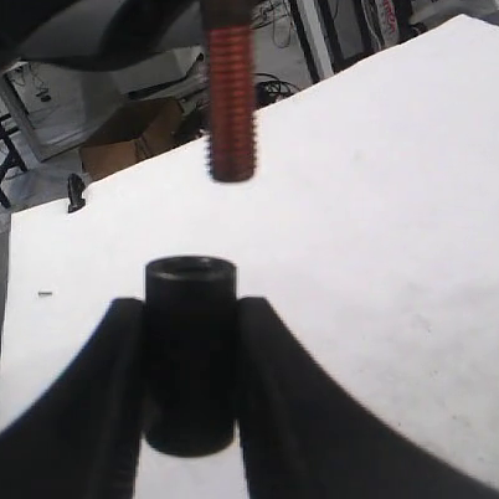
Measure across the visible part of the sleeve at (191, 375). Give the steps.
True size ~ 3.5 cm
Opposite edges: (191, 256), (191, 457)
Size in pixels = 457 - 256 = 201 px
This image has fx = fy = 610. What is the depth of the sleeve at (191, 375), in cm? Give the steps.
Distance from the camera = focal length * true size / size in pixels = 610 * 3.5 / 201 = 10.6 cm
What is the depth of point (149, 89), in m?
3.220
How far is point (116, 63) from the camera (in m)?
0.168
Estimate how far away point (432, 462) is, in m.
0.067
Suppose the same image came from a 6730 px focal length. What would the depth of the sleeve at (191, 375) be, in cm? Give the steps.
Distance from the camera = focal length * true size / size in pixels = 6730 * 3.5 / 201 = 117.2 cm
